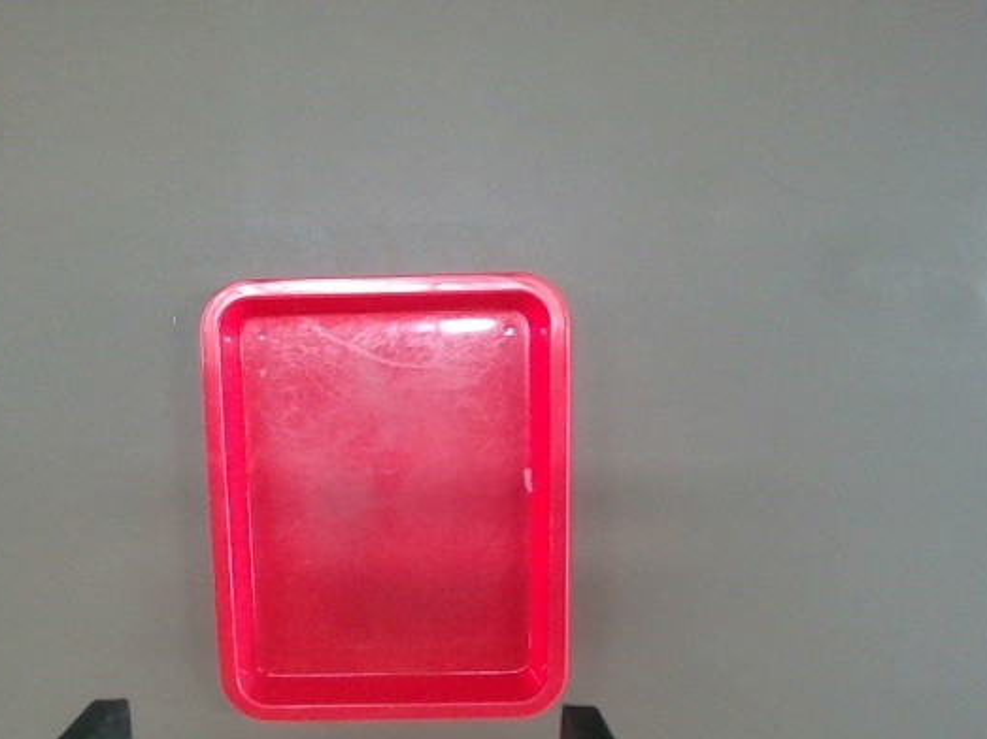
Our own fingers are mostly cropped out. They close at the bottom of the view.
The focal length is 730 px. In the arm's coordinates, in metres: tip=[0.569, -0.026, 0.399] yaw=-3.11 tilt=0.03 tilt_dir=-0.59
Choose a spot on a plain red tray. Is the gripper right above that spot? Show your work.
Plain red tray: pixel (385, 413)
Going straight down, the gripper lands at: (397, 482)
Offset right in the picture ≈ -0.008 m
Offset up in the picture ≈ 0.053 m
Picture right, in the arm's axes = (cos(yaw), sin(yaw)) = (cos(-3.11), sin(-3.11)) = (-1.000, -0.032)
Picture up, in the arm's axes = (-sin(yaw), cos(yaw)) = (0.032, -1.000)
Move = offset right × picture right + offset up × picture up = -0.008 × (-1.000, -0.032) + 0.053 × (0.032, -1.000) = (0.010, -0.053) m
Goal = tip + move = (0.569, -0.026) + (0.010, -0.053) = (0.579, -0.079) m
Distance to move = √(0.010² + (-0.053)²) = 0.054 m
Lined up (within 0.02 m)? 0.054 ≥ 0.02, so no
